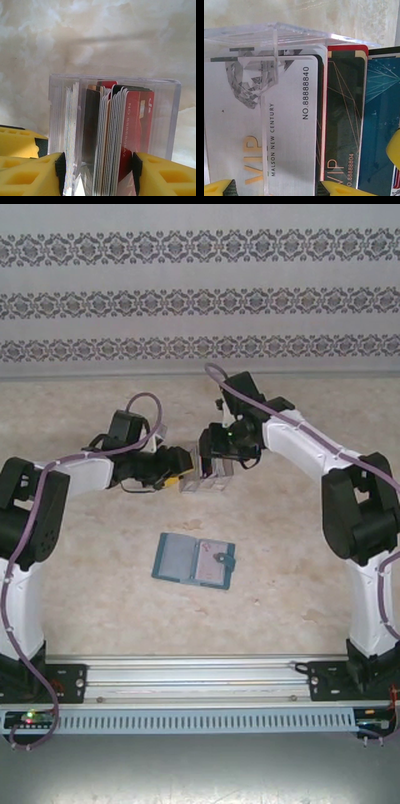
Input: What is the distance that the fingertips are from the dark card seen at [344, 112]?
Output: The gap between the jaw tips and the dark card seen at [344, 112] is about 2.2 inches.
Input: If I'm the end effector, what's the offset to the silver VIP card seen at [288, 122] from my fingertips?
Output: Your fingertips get to the silver VIP card seen at [288, 122] if you move the hand 0.2 inches to the right, 1.1 inches up and 0.6 inches forward.
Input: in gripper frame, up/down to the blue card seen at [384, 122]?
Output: Relative to where the jaws point in the wrist view, the blue card seen at [384, 122] is 0.8 inches up.
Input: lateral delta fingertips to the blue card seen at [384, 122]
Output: Seen from the wrist camera, the blue card seen at [384, 122] is offset from the fingertips by 2.4 inches to the right.
